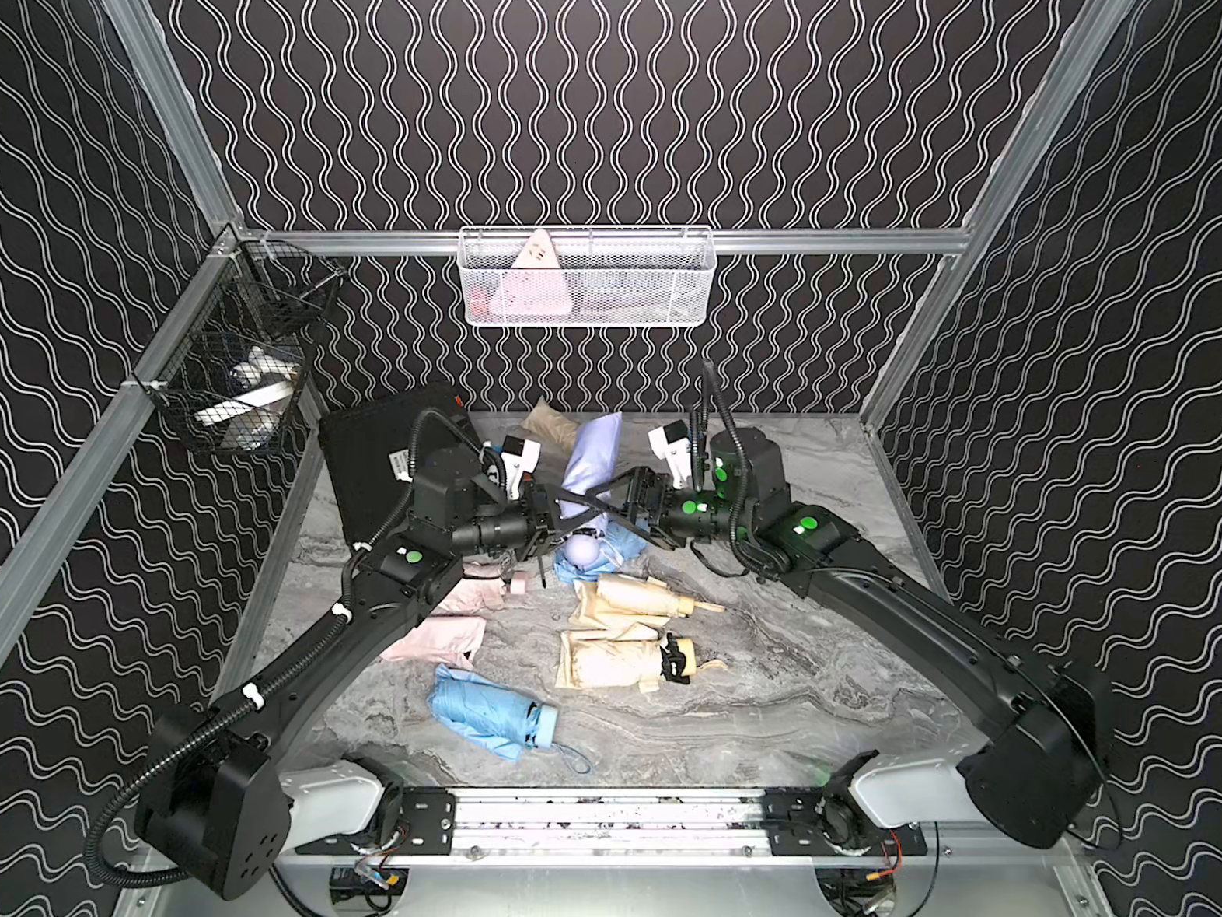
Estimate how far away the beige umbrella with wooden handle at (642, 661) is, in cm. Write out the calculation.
Edge pixels: (642, 629), (642, 693)
Actual span ~ 9.3 cm
Apparent span = 693 - 629 = 64 px
Focal length ~ 580 px
Depth = focal length * actual span / apparent span = 580 * 9.3 / 64 = 84.3 cm
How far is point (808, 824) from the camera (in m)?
0.755
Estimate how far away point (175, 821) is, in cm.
42.4
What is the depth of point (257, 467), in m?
1.034
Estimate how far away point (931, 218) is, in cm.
94.4
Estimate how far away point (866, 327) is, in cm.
111.3
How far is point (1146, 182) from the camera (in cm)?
66.8
